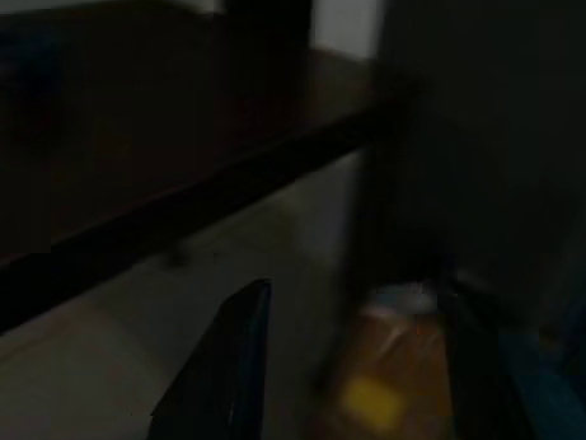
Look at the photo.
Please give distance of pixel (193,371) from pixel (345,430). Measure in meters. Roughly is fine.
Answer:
0.83
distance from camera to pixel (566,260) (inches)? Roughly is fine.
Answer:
33
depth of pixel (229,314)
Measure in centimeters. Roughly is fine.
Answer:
9
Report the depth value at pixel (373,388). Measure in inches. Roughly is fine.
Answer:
31
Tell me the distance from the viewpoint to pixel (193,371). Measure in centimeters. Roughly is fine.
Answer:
8
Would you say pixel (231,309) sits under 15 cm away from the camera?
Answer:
Yes
